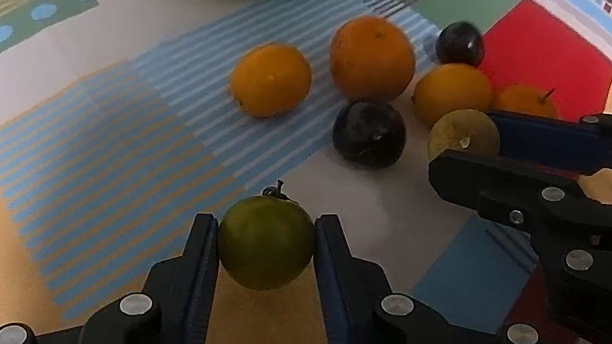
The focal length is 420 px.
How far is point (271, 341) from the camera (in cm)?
12.8
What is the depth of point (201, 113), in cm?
18.9
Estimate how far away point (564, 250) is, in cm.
8.0
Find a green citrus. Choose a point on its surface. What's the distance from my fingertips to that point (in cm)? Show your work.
Where the fingertips would meet: pixel (264, 229), depth: about 13.1 cm
Green citrus: pixel (266, 241), depth: about 10.7 cm
Ahead = object depth - fingertip depth = 10.7 - 13.1 = -2.4 cm
Right of the fingertips: about 0.1 cm
Down from the fingertips: about -0.3 cm
Total distance = sqrt(ahead^2 + right^2 + down^2) = sqrt((-2.4)^2 + 0.1^2 + (-0.3)^2) = 2.4 cm
